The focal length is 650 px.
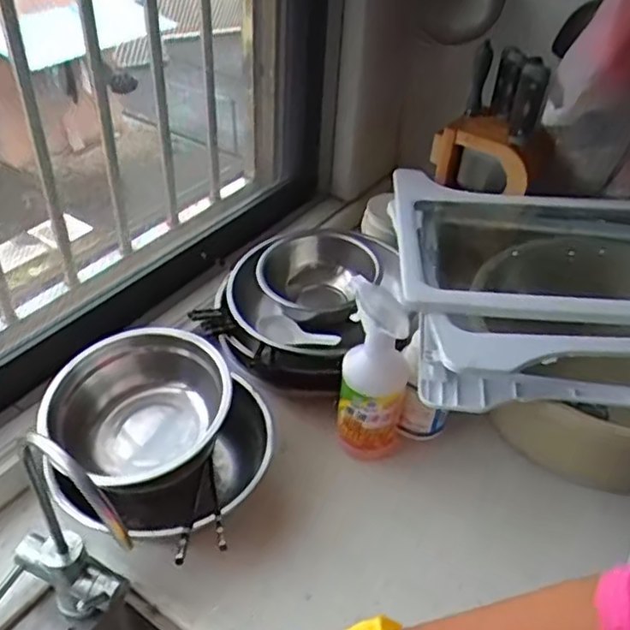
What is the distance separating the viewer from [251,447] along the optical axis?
725 millimetres

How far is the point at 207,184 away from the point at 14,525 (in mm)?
624

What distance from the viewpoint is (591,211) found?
2.898 ft

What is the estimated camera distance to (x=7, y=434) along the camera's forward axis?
71.8cm

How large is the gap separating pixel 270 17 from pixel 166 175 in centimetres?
28.3

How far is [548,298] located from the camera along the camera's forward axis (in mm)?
675

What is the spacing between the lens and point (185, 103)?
100.0cm

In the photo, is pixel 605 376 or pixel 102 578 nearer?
pixel 102 578

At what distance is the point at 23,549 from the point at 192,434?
0.631 feet

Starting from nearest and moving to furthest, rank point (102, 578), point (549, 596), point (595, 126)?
1. point (549, 596)
2. point (102, 578)
3. point (595, 126)

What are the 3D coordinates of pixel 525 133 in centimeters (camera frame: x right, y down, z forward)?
(27.5, -23.8, 85.5)

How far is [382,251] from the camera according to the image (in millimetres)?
880

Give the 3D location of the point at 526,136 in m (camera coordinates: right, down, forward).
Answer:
(0.281, -0.236, 0.866)

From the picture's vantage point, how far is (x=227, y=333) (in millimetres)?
797

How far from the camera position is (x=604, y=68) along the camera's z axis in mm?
818

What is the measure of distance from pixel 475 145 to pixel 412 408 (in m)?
0.397

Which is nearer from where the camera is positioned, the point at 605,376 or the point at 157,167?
the point at 605,376

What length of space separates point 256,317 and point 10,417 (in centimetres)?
30.5

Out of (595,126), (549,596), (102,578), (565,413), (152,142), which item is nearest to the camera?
(549,596)

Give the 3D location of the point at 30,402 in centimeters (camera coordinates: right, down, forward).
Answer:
(-32.5, 10.0, 74.6)

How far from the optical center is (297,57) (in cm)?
97.2

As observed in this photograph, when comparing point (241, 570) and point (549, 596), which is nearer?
point (549, 596)

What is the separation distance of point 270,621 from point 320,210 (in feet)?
2.369
